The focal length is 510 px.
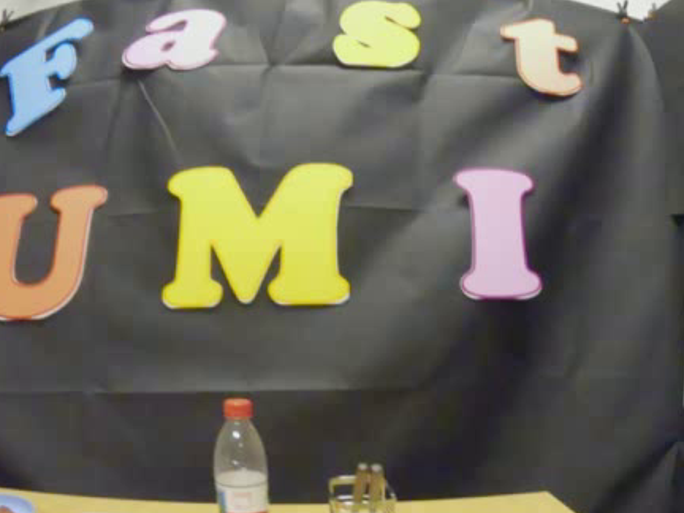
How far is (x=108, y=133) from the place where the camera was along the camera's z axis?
40.02 inches

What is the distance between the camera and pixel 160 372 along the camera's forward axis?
2.944 feet

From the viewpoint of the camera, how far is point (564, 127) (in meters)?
1.050

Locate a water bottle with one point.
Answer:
[241,486]

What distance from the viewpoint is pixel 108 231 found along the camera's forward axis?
0.963 metres

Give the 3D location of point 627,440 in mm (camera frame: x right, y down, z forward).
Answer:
(572, 405, 842)

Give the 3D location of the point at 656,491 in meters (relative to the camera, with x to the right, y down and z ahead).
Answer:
(0.644, 0.531, 0.795)

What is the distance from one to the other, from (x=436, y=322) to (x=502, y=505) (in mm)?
411

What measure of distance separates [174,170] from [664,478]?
49.38 inches

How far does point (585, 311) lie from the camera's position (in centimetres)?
94.7

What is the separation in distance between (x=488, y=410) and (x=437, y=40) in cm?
97.7

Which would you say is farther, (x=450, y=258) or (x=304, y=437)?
(x=450, y=258)

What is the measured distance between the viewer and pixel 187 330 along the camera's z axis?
927 millimetres

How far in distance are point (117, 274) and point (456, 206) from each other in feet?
2.240

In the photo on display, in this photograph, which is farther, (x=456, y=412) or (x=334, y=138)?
(x=334, y=138)

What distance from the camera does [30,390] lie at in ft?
2.811

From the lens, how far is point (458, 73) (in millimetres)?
1090
